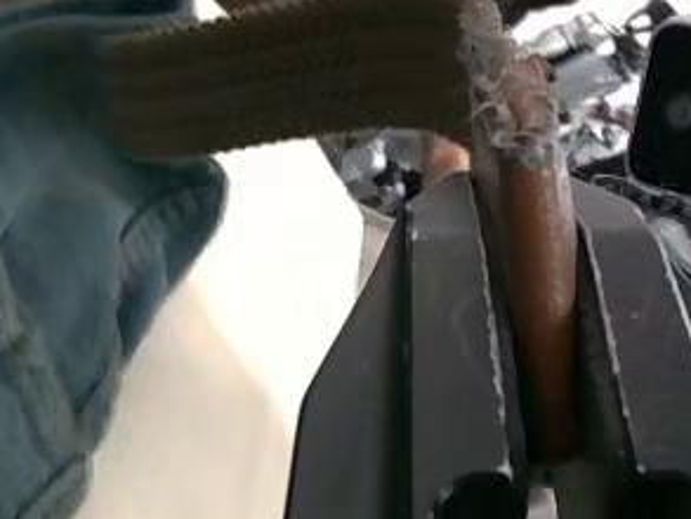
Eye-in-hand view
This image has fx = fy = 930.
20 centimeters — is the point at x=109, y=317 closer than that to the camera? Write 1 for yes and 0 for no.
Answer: 0
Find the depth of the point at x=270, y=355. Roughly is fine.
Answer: Roughly 39 centimeters.
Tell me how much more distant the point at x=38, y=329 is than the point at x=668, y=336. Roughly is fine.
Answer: Roughly 17 centimeters.
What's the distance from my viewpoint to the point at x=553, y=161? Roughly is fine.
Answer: Roughly 8 centimeters.
